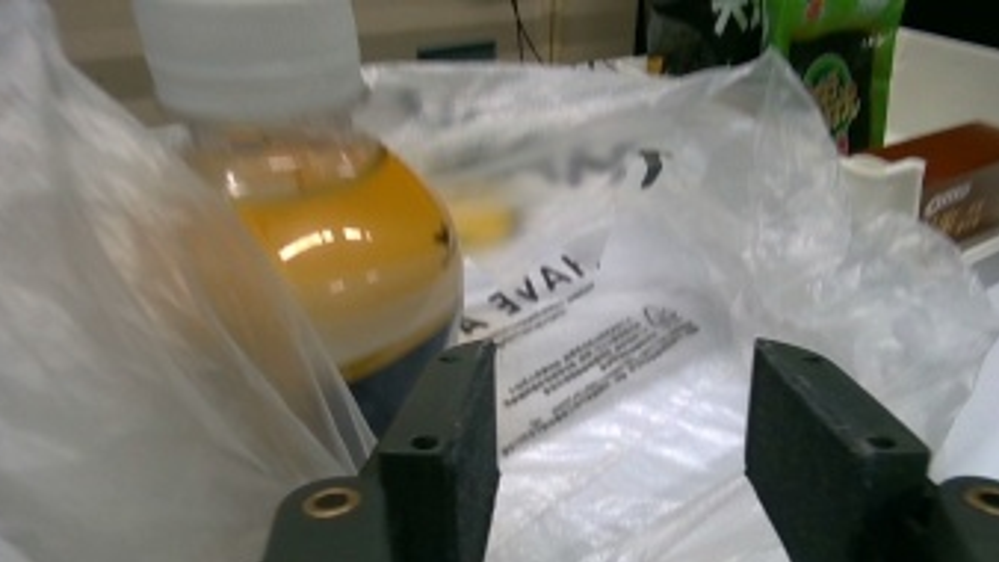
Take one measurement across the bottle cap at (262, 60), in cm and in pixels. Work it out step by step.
Real size ≈ 3.1 cm
Opposite edges: (149, 60), (359, 60)
Size in the image = 359 − 149 = 210 px
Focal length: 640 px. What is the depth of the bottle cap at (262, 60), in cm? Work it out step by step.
Distance = focal length × real size / size in the image = 640 × 3.1 / 210 = 9.4 cm
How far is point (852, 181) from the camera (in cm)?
27.7
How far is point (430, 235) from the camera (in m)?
0.113
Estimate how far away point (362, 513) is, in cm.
6.5
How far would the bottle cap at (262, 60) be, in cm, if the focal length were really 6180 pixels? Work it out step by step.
Distance = focal length × real size / size in the image = 6180 × 3.1 / 210 = 91.2 cm
